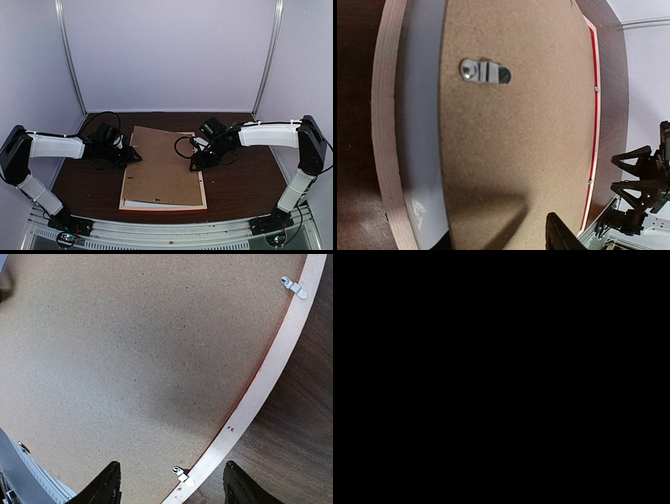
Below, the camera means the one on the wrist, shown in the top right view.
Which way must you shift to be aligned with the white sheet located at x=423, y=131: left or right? left
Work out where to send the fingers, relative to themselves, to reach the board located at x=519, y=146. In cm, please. 0.5 cm to the right; 3.9 cm up; 2.1 cm forward
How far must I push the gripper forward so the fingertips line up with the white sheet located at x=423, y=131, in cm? 4.7 cm
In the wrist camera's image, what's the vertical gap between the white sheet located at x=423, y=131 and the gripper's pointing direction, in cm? 3.6 cm up
